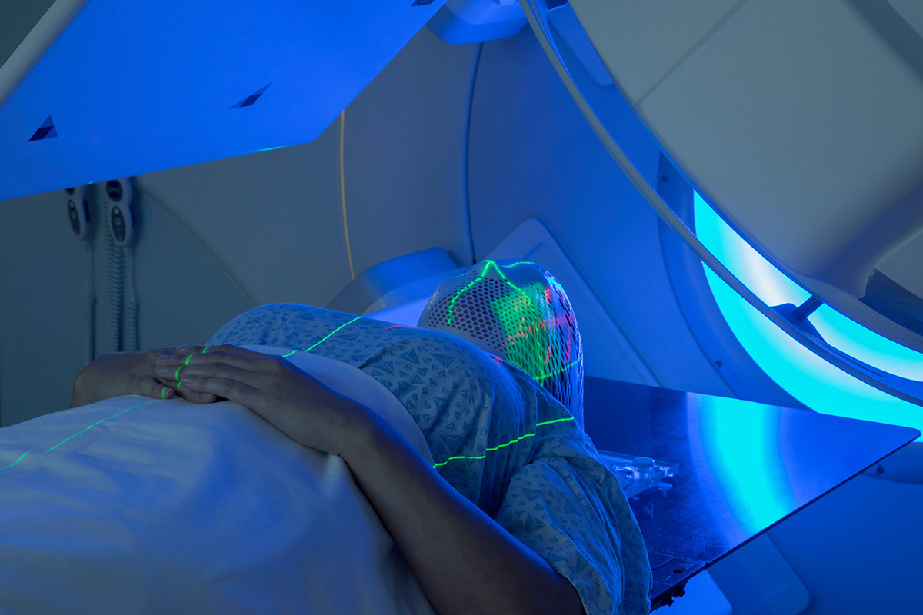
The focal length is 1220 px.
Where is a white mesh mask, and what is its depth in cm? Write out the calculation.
Location: (515, 322)
Opposite edges: (451, 277), (581, 370)
Size in pixels = √((581 - 451)² + (370 - 277)²) = 160 px
True size ≈ 26.5 cm
Distance from the camera = focal length × true size / size in pixels = 1220 × 26.5 / 160 = 202.1 cm
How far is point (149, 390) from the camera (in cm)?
166.2
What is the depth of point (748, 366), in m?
2.51
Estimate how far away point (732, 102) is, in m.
1.28
